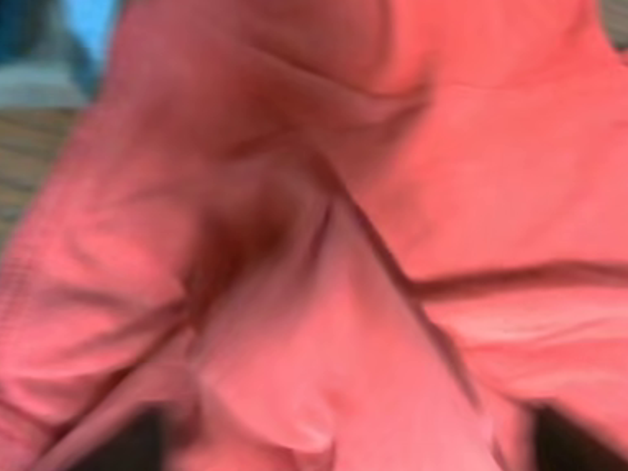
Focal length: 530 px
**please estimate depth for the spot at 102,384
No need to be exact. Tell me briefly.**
About 20 centimeters.

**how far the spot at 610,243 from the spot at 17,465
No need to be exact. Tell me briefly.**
Just about 27 centimeters.

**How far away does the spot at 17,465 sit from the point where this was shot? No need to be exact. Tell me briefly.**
Maybe 19 centimeters.

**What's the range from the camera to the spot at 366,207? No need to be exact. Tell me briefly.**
It's roughly 23 centimeters from the lens.

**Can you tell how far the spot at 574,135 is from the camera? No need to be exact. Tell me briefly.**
26 centimeters from the camera.

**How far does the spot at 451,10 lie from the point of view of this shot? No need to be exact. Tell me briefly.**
24 centimeters, roughly.

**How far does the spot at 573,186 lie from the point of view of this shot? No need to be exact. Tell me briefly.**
The spot at 573,186 sits about 25 centimeters away.

